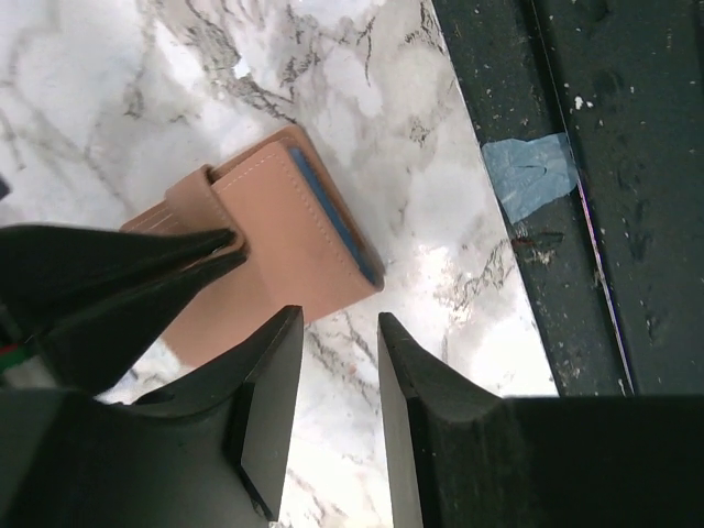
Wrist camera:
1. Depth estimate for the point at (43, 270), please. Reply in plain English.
Measured from the camera, the point at (43, 270) is 118 millimetres away.
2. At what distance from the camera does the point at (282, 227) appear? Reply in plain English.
The distance from the camera to the point at (282, 227) is 173 millimetres.
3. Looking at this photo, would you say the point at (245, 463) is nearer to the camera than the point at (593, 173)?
Yes
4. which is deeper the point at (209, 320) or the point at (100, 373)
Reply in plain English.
Of the point at (209, 320) and the point at (100, 373), the one farther from the camera is the point at (209, 320).
